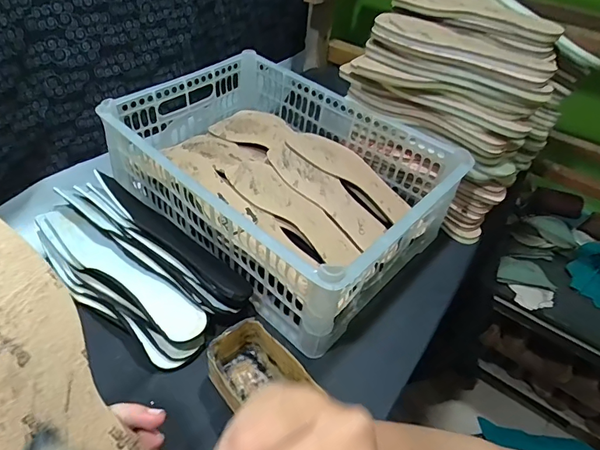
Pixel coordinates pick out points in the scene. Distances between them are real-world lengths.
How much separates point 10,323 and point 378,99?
56.4cm

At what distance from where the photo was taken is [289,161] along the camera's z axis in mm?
636

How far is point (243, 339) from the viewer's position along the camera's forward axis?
477 mm

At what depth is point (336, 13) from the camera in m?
1.286

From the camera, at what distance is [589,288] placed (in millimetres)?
962

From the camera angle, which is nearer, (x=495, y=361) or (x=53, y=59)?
(x=53, y=59)

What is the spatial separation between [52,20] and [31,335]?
0.585 metres

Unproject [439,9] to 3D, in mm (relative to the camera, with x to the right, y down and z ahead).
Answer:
(205, -320, 643)

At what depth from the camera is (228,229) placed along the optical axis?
50.3cm

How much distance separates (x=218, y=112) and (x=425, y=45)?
0.366 metres

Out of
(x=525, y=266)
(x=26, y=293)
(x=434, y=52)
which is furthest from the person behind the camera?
(x=525, y=266)

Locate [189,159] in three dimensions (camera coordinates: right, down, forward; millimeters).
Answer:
(-168, -99, 624)

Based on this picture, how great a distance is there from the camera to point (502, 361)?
4.058ft

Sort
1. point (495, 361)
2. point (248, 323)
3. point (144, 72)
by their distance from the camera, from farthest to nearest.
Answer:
point (495, 361) > point (144, 72) > point (248, 323)

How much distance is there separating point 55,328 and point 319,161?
0.486m

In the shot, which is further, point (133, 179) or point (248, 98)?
point (248, 98)

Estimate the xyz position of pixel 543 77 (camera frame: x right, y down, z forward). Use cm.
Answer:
(28.8, -17.5, 53.0)

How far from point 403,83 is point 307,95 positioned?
0.528 feet

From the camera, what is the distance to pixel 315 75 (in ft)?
3.690

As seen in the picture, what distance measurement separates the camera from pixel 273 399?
181 mm

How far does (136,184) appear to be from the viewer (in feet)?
2.053

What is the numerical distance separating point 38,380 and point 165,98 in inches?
21.05

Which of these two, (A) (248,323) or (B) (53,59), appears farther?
(B) (53,59)
